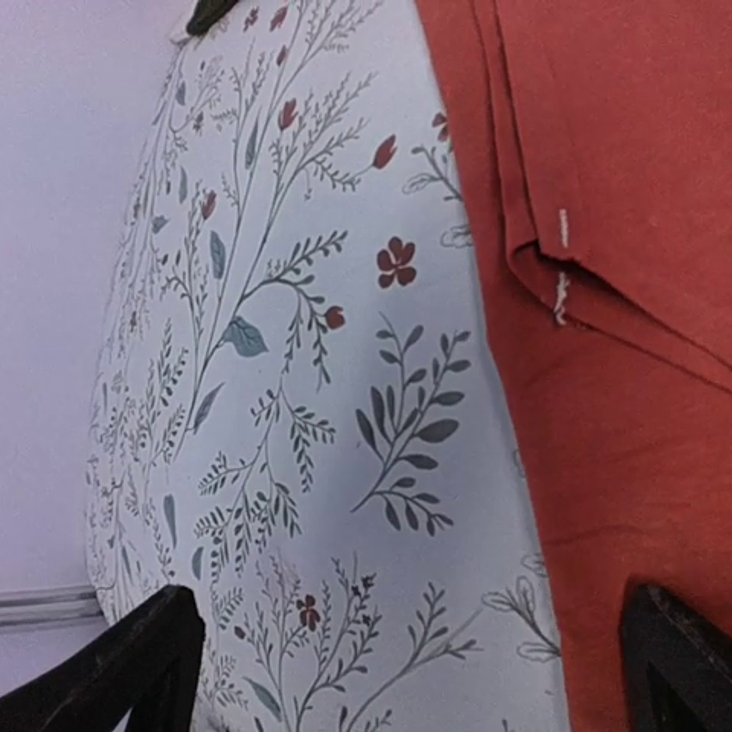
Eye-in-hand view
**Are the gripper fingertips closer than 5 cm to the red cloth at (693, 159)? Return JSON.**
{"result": false}

